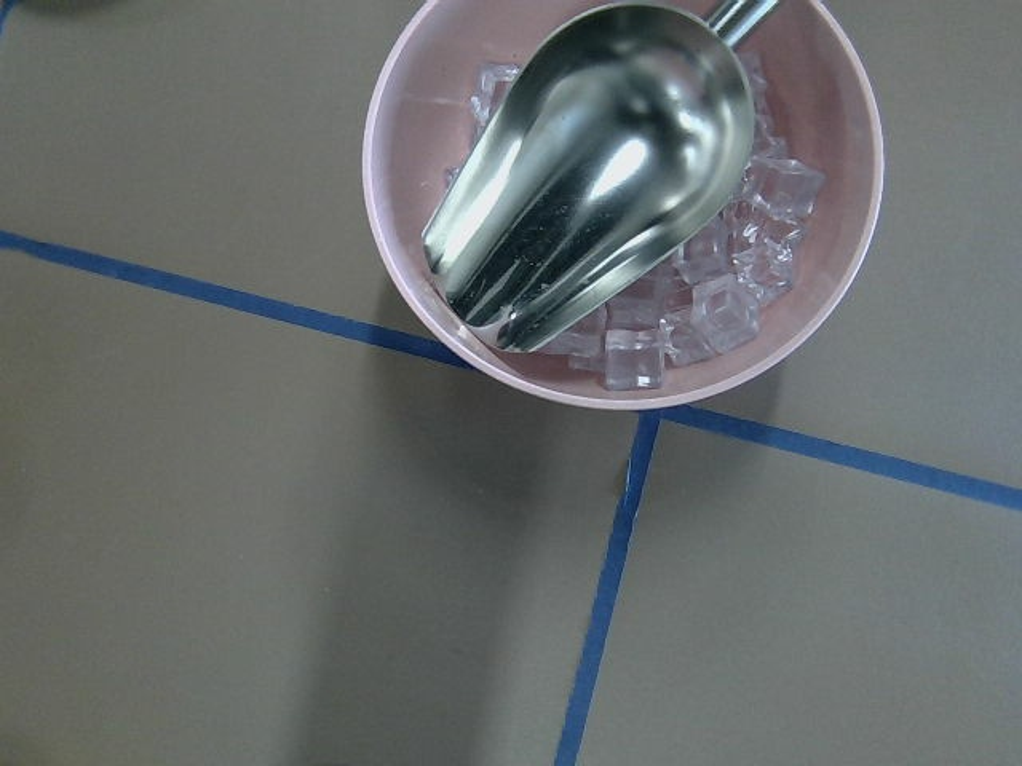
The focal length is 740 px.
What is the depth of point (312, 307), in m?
0.382
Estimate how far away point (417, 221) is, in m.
0.320
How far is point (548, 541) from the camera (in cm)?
36.1
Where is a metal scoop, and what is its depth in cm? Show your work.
Position in the image: (615, 147)
Edges: (509, 94), (709, 219)
Span in pixels = sqrt((709 - 509)^2 + (219 - 94)^2) = 236 px
Actual span: about 9.6 cm
Distance from the camera = focal length * actual span / span in pixels = 740 * 9.6 / 236 = 30.1 cm
